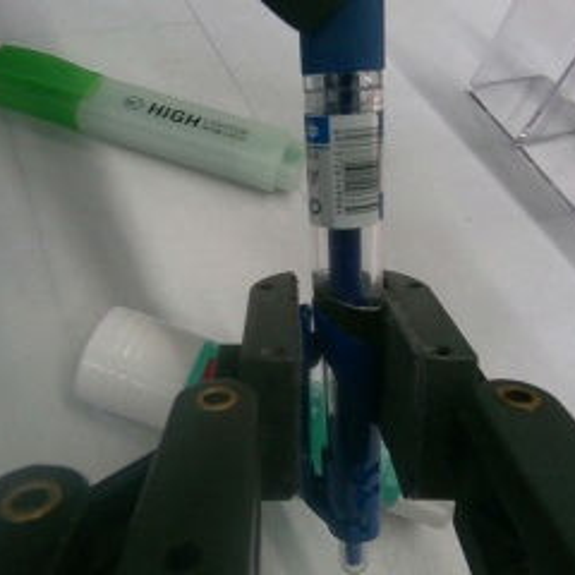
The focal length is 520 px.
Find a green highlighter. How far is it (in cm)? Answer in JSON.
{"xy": [135, 116], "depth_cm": 18.2}
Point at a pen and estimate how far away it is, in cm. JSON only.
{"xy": [341, 180], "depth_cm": 8.4}
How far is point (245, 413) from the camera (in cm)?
6.7
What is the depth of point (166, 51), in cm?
22.6
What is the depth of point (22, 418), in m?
0.133
